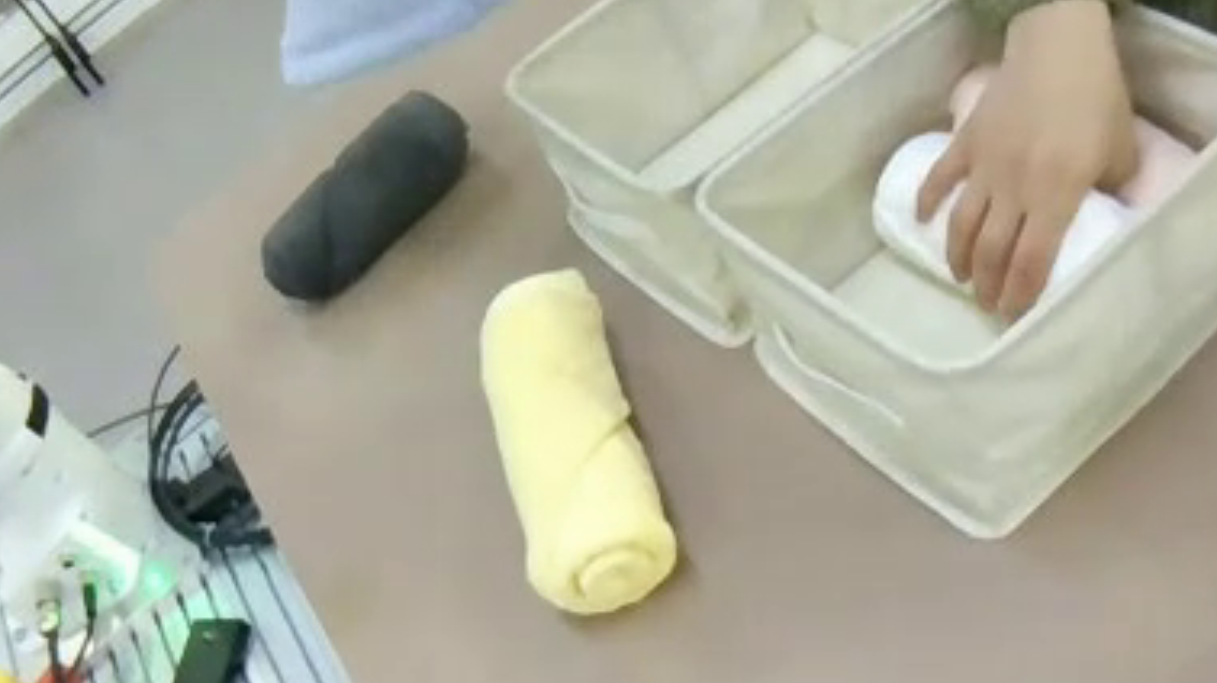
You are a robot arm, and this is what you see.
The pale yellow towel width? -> Approximately 0.077 meters.
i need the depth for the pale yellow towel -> Approximately 0.626 meters.
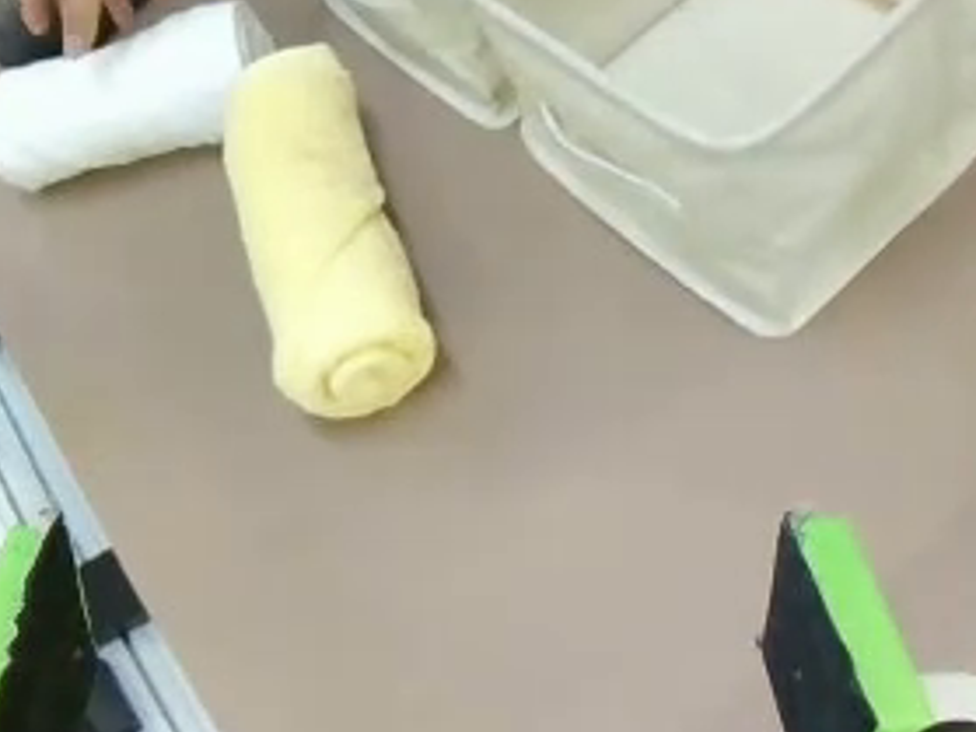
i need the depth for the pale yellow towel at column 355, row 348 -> Approximately 0.626 meters.
